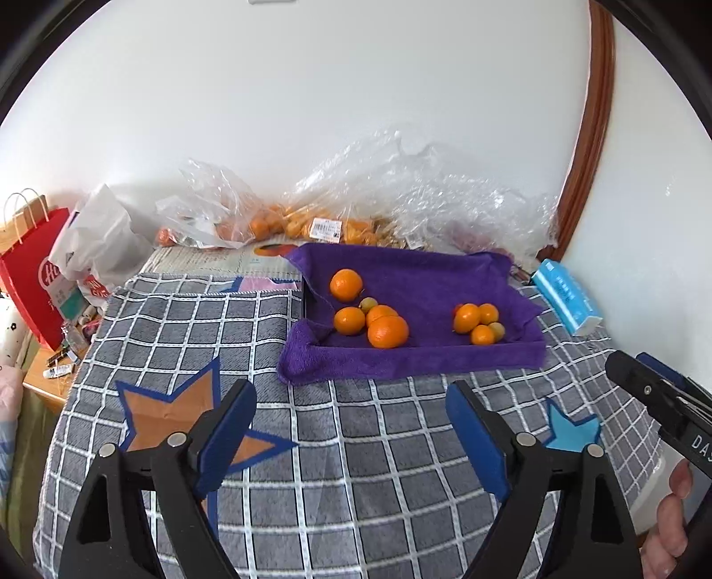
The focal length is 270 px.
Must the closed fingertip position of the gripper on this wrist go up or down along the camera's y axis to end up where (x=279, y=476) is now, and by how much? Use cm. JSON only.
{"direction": "down", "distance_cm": 9.9}

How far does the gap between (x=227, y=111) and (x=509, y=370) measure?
0.629 m

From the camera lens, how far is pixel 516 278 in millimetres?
476

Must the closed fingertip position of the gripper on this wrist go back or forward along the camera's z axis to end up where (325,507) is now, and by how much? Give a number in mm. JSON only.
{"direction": "forward", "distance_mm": 40}

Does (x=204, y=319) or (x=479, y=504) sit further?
(x=204, y=319)

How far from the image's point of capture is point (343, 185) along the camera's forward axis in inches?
17.46

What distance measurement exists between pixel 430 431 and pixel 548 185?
0.691m

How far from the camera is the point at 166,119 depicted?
346 mm

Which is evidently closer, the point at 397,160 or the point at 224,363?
the point at 224,363

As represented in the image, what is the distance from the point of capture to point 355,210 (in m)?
0.456

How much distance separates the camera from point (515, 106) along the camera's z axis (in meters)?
0.397

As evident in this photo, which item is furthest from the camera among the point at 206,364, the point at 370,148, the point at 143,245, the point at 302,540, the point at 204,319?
the point at 143,245

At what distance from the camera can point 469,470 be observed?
206mm

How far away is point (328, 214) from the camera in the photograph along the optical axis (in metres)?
0.457

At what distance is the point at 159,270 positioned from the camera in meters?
0.357

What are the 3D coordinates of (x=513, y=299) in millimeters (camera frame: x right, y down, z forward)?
(255, -16, 377)

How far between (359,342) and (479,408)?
22.4 cm

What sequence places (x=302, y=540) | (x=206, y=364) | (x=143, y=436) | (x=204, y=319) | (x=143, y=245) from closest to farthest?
1. (x=302, y=540)
2. (x=143, y=436)
3. (x=206, y=364)
4. (x=204, y=319)
5. (x=143, y=245)

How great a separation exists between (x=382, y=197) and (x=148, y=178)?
501 mm

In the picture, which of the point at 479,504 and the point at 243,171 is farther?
the point at 243,171

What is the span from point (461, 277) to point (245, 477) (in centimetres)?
42.8

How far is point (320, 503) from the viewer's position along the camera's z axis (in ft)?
0.566

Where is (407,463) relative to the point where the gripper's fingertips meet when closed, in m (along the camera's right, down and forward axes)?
(0.050, 0.100, 0.079)

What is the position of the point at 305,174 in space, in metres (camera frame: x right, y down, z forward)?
(-0.090, -0.263, 0.481)

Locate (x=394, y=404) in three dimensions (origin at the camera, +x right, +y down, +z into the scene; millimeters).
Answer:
(43, 94, 258)

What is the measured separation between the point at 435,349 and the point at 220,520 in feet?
0.845

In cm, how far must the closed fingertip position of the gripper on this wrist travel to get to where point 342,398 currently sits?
13.6
